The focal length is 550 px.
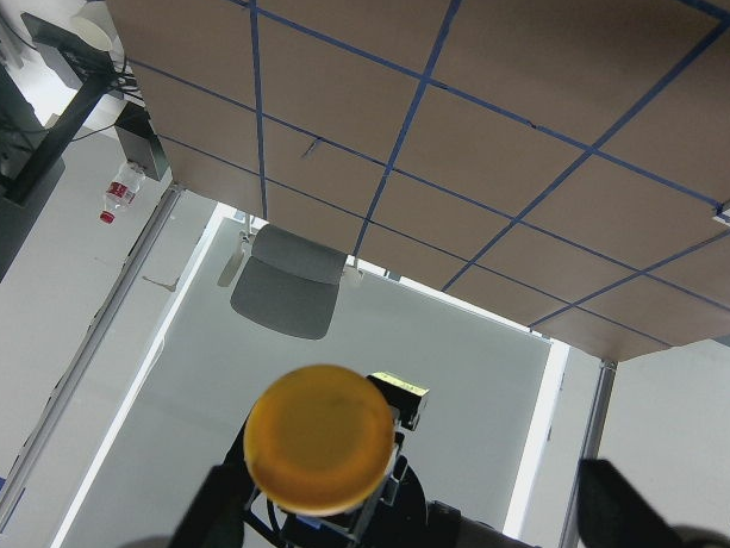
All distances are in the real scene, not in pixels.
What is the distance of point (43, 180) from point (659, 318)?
124.3 centimetres

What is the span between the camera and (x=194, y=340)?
7.740ft

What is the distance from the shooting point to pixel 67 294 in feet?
7.630

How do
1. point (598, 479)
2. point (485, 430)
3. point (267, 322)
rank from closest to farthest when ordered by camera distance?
point (598, 479) < point (267, 322) < point (485, 430)

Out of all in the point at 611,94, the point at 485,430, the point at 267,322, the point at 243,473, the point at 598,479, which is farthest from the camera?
the point at 485,430

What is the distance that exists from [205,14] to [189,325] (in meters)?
1.799

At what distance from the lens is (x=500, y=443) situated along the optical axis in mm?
2423

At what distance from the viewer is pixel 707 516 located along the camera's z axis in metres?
2.376

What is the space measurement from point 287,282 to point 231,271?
0.864ft

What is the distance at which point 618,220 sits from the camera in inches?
33.89

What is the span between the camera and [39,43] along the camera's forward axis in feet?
3.616

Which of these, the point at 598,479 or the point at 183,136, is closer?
the point at 598,479

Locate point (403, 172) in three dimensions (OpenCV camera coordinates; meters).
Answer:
(0.065, -0.174, 0.947)

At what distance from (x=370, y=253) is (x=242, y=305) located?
1.062 metres

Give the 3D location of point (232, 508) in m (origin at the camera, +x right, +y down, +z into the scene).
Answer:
(-0.032, 0.057, 0.135)

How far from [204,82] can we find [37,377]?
1867 mm

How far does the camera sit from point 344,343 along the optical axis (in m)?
2.431

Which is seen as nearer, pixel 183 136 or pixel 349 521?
pixel 349 521

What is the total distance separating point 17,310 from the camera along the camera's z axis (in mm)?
2286

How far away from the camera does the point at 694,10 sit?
20.09 inches

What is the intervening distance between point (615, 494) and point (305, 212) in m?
1.155

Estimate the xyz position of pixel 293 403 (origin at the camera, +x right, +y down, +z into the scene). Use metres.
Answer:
(-0.025, 0.045, 0.192)

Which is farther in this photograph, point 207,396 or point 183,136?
point 207,396
